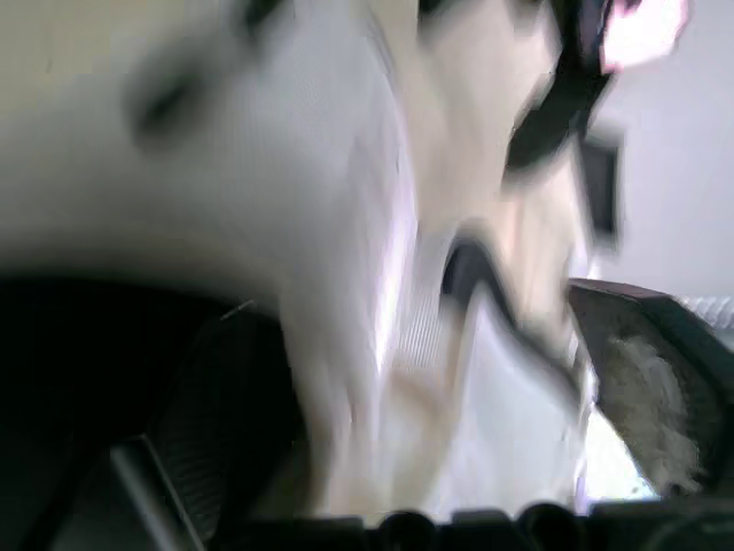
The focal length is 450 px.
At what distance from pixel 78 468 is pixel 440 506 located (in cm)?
10.8

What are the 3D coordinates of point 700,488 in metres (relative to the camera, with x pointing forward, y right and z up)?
(0.068, 0.050, -0.032)

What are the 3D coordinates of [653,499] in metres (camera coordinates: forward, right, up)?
(0.050, 0.032, -0.025)

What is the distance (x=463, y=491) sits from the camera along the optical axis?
0.156 m

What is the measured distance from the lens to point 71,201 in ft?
0.352

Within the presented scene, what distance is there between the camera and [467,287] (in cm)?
23.6

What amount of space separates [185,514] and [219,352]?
0.024 metres

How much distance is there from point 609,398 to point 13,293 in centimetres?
11.8

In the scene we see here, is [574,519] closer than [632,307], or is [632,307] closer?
[574,519]

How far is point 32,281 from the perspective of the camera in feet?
0.298

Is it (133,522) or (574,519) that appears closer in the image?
(574,519)

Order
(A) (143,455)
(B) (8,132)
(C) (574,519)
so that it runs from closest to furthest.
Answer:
(C) (574,519) → (A) (143,455) → (B) (8,132)

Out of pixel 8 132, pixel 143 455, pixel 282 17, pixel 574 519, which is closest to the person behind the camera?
pixel 574 519

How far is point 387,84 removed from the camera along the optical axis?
169 millimetres

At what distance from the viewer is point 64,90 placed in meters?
0.113

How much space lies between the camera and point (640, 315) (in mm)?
79

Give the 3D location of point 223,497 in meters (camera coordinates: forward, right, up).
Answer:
(0.071, -0.023, -0.035)

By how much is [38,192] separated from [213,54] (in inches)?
2.56

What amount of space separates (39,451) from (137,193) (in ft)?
0.199

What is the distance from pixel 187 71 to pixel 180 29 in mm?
12

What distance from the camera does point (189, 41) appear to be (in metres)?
0.132

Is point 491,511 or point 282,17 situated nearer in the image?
point 491,511

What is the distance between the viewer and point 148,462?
0.071m
